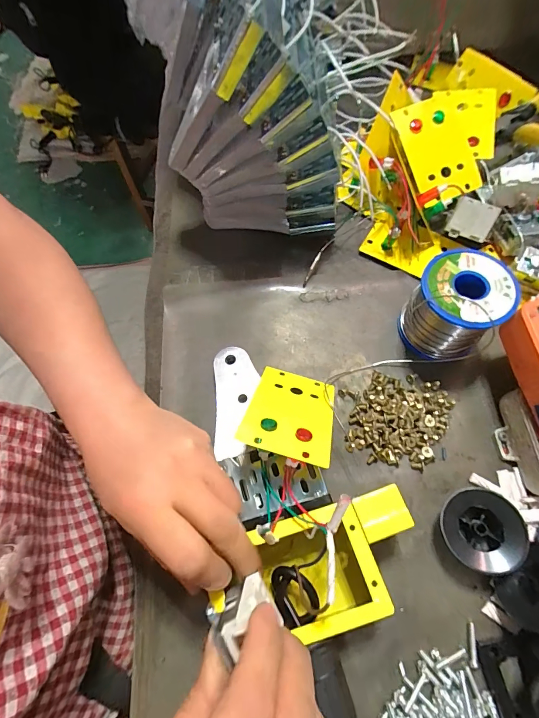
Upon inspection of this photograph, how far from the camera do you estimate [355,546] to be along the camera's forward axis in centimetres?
20.2

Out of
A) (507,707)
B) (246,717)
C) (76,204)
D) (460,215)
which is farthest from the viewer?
(76,204)

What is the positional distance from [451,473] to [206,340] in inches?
8.82

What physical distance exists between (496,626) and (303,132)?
0.360 metres

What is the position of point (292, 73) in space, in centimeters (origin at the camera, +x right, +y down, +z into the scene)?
(1.5, -18.3, 21.7)

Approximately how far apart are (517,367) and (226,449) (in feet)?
0.720

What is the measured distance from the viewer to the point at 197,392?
28.7 cm

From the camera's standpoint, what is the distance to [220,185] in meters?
0.306

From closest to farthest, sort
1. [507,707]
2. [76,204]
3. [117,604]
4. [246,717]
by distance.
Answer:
[246,717]
[507,707]
[117,604]
[76,204]

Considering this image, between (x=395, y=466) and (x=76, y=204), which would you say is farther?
(x=76, y=204)

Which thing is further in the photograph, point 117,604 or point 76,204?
point 76,204

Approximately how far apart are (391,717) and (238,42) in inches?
16.14

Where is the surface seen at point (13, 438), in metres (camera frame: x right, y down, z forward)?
(-0.137, 0.042, 0.181)

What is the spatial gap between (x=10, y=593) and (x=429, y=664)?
237 mm

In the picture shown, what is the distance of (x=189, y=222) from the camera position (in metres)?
0.354

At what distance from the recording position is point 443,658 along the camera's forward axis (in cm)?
20.8

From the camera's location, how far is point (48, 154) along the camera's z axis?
4.828 ft

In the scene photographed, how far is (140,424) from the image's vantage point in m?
0.216

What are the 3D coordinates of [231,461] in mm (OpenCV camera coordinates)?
(-28, 74, 245)

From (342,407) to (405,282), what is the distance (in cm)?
13.7

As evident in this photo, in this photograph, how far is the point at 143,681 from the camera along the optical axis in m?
0.214

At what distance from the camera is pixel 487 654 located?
0.691 ft

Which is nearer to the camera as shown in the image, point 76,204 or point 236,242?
point 236,242
